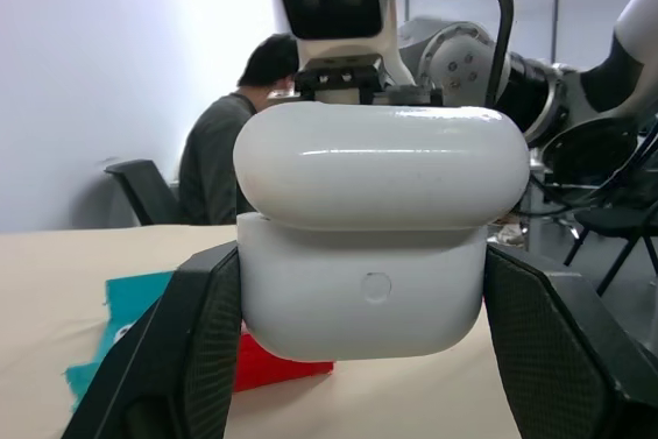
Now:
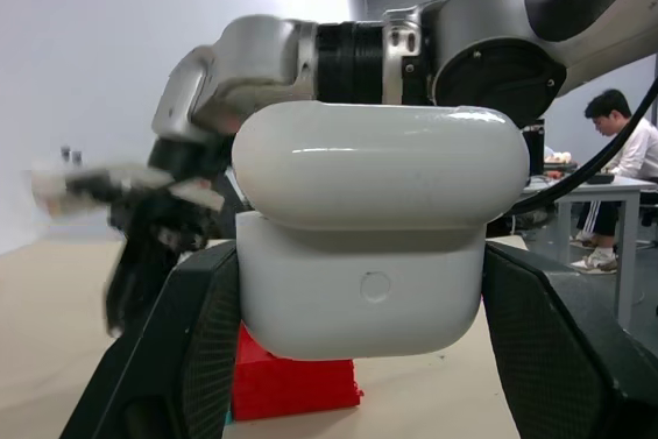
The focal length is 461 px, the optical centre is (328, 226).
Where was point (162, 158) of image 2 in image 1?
moved
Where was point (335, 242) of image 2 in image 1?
moved
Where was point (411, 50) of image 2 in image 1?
moved
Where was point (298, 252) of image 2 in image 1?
moved
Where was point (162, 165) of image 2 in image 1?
moved
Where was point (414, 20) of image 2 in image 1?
moved
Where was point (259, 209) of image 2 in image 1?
on the gripper
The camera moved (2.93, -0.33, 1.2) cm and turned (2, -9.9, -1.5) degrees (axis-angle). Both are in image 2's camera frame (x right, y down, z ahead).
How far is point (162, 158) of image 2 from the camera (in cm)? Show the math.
Same point in image 1: it moved, so can't triangulate
Estimated depth ≈ 28.0 cm
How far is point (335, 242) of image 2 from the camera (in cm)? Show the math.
Same point in image 1: it moved, so can't triangulate
Estimated depth ≈ 8.7 cm
